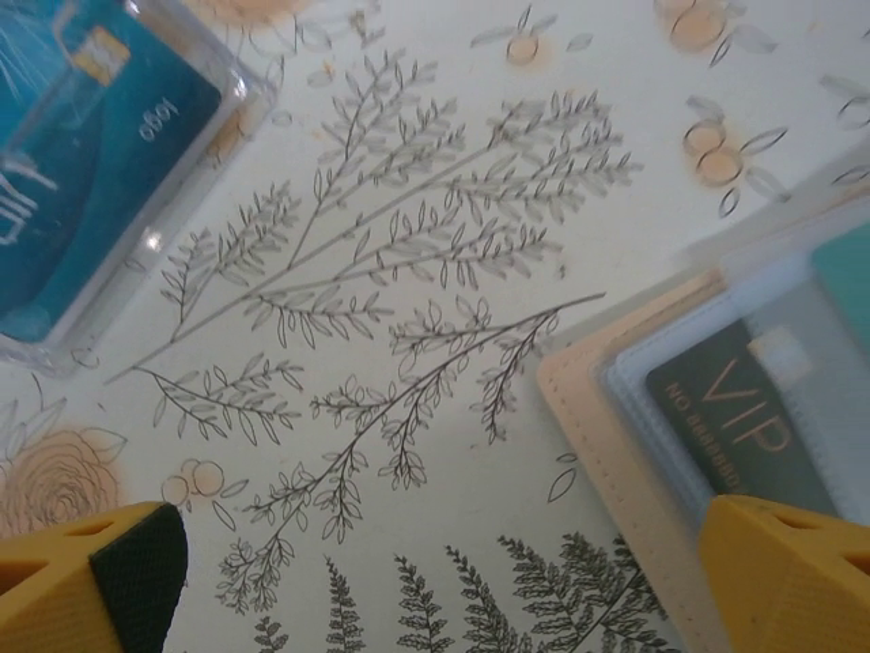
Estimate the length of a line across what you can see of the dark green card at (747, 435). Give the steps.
Real size ≈ 2.0 cm
Edges: (695, 462), (788, 416)
Size in the image = √((788 − 695)² + (462 − 416)²) = 104 px
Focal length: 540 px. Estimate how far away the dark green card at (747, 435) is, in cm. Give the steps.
Distance from the camera = focal length × real size / size in the image = 540 × 2.0 / 104 = 10.4 cm
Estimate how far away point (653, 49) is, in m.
0.134
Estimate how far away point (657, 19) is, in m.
0.135
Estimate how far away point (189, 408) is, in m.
0.147
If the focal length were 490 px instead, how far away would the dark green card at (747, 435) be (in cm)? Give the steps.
Distance from the camera = focal length × real size / size in the image = 490 × 2.0 / 104 = 9.4 cm
